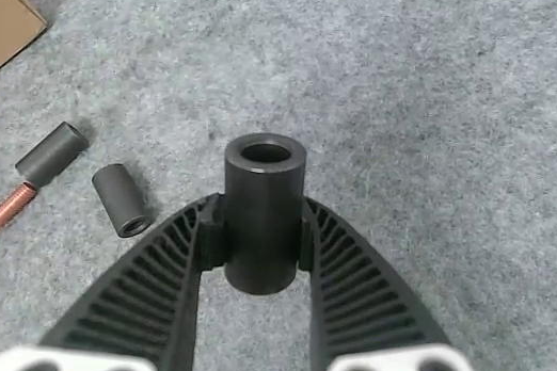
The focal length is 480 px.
Figure out whether the upright black sleeve at pixel 263,213 or the sleeved bolt is nearer the camera.
a) the upright black sleeve
b) the sleeved bolt
a
How long is the loose sleeve at pixel 123,199 please? [m] No need to be exact.
0.04 metres
